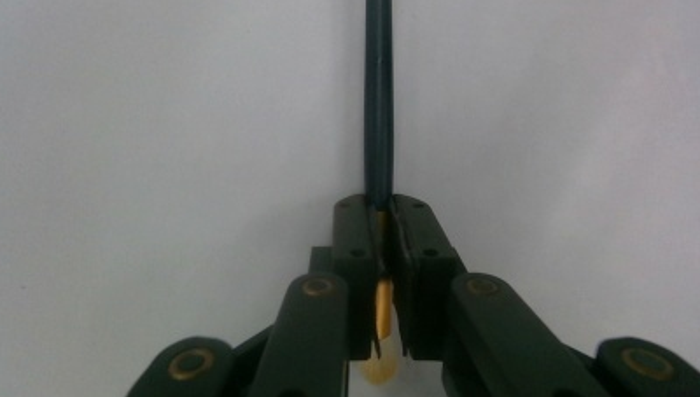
How far back from the lens is the stick near (377, 98)?
A) 6.2 cm B) 10.8 cm C) 2.1 cm D) 3.6 cm
Answer: B)
Depth to point (622, 81), please.
A) 8.6 cm B) 12.0 cm C) 4.3 cm D) 6.1 cm
Answer: B)
How far back from the lens is point (459, 65)?
A) 16.2 cm B) 22.8 cm C) 11.5 cm D) 32.2 cm
Answer: C)
Checking: how far is the stick near (377, 98) from point (161, 217)?
A) 6.9 cm B) 1.5 cm C) 3.2 cm
Answer: A)
Report the depth value at point (552, 95).
A) 18.3 cm B) 11.8 cm
Answer: B)
Based on this photo, what's the distance between point (44, 326) and point (592, 271)?
A) 32.7 cm B) 66.4 cm C) 134.8 cm D) 16.1 cm
Answer: D)
